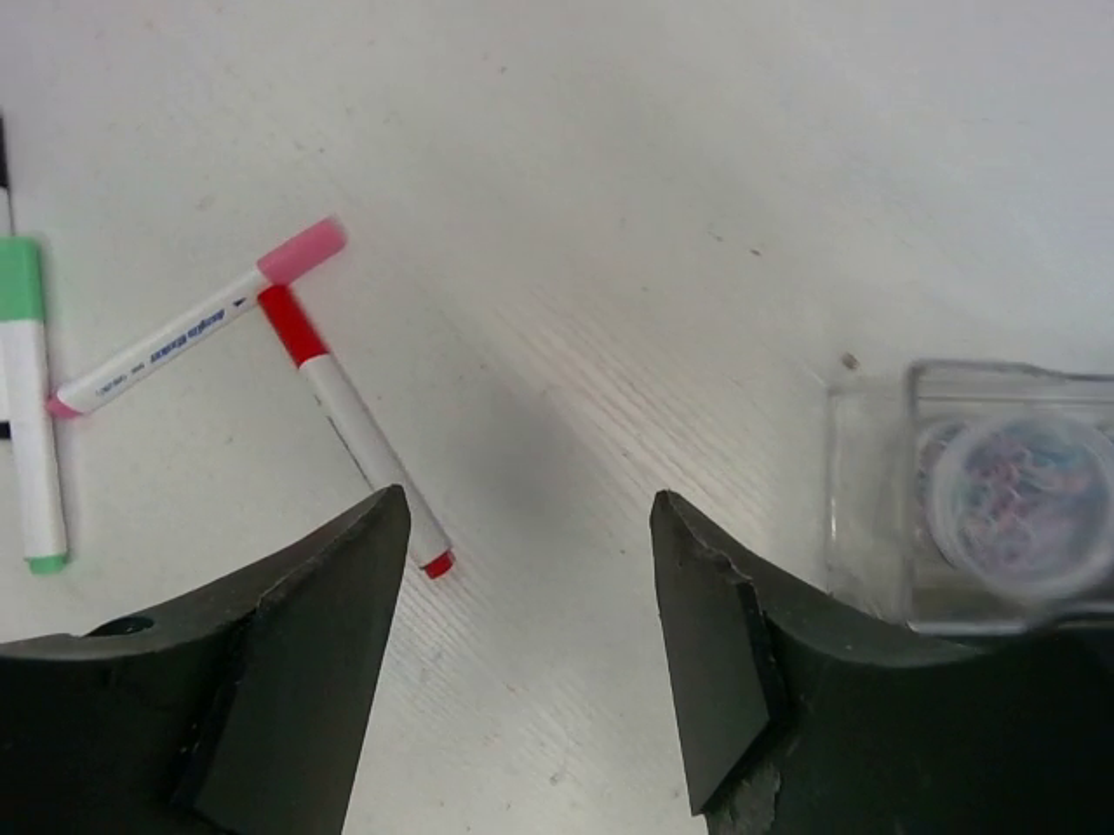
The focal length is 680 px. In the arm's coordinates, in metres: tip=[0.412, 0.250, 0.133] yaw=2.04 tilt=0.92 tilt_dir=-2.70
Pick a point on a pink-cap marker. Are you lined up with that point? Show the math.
Pink-cap marker: pixel (291, 260)
Spot straight below the gripper: (532, 480)
Offset right in the picture ≈ -0.089 m
Offset up in the picture ≈ 0.081 m
Picture right, in the arm's axes = (cos(yaw), sin(yaw)) = (cos(2.04), sin(2.04)) = (-0.452, 0.892)
Picture up, in the arm's axes = (-sin(yaw), cos(yaw)) = (-0.892, -0.452)
Move = offset right × picture right + offset up × picture up = -0.089 × (-0.452, 0.892) + 0.081 × (-0.892, -0.452) = (-0.032, -0.116) m
New position = tip + move = (0.412, 0.250) + (-0.032, -0.116) = (0.380, 0.134) m
Length of the move = √((-0.032)² + (-0.116)²) = 0.120 m
Lined up (within 0.02 m)? 0.120 ≥ 0.02, so no
